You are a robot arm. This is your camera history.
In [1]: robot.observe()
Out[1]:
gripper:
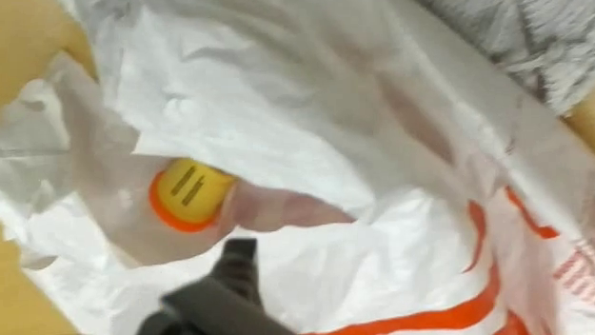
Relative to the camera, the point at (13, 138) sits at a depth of 16 inches.
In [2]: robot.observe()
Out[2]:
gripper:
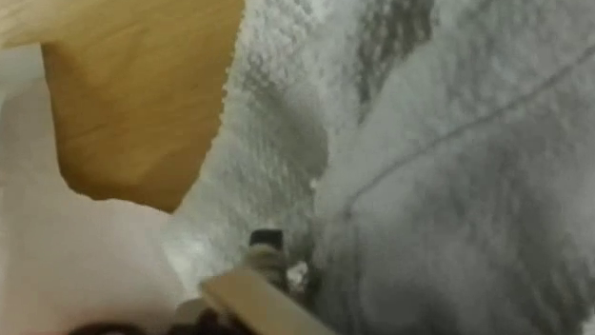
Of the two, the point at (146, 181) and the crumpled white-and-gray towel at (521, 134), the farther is the point at (146, 181).
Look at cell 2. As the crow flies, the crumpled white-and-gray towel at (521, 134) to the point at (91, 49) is 6 inches.
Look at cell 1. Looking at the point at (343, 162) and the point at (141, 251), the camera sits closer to the point at (343, 162).
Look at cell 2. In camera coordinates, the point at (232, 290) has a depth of 5 inches.
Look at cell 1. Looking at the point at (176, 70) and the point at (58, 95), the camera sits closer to the point at (176, 70).
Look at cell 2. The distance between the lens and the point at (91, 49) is 9 inches.
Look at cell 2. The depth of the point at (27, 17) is 9 inches.
